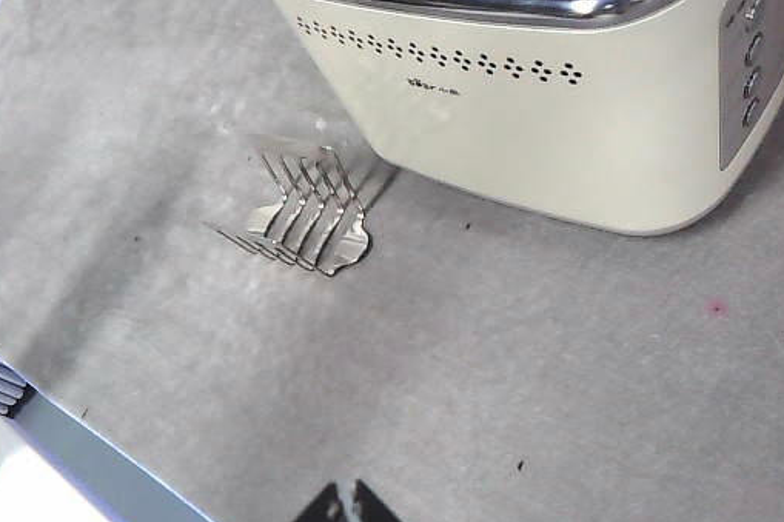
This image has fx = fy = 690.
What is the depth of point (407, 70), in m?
0.354
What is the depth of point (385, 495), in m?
0.420
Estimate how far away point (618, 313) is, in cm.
39.8
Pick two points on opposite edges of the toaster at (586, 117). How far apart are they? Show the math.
Actual span ≈ 23.9 cm
Edges: (350, 117), (775, 117)
Span in the image = 775 − 350 = 425 px
